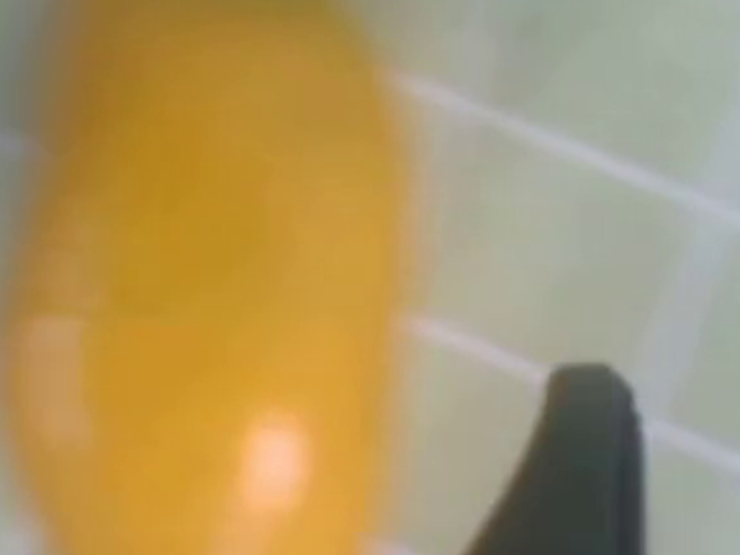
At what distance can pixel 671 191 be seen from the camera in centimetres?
26.5

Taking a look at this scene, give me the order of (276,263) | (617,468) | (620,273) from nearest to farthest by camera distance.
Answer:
(617,468) → (276,263) → (620,273)

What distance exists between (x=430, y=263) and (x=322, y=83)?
50 millimetres

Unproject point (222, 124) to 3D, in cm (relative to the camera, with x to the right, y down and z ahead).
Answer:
(-2.2, -2.3, 23.4)

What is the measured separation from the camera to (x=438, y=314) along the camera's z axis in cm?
27.3

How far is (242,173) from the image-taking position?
9.12 inches

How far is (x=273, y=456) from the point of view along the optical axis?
23.4 centimetres

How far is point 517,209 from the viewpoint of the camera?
0.270m

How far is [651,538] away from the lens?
0.088 metres

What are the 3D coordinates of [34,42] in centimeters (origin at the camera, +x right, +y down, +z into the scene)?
(-6.1, -4.3, 28.7)

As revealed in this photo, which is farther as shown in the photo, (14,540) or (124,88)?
(14,540)

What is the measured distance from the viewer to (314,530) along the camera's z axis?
0.786ft

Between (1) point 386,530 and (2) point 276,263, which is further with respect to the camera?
(1) point 386,530

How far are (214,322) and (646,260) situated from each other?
0.080m

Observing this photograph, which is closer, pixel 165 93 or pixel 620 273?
pixel 165 93

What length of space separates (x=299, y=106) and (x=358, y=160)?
0.042ft

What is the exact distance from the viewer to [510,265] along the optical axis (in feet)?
0.887

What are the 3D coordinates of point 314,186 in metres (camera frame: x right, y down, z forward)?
(-0.008, -0.013, 0.229)

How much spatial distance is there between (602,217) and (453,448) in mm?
48

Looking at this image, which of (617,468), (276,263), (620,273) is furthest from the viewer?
(620,273)

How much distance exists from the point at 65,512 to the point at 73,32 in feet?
0.250

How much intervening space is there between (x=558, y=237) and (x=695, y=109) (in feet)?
0.107

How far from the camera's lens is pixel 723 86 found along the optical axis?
0.263 meters
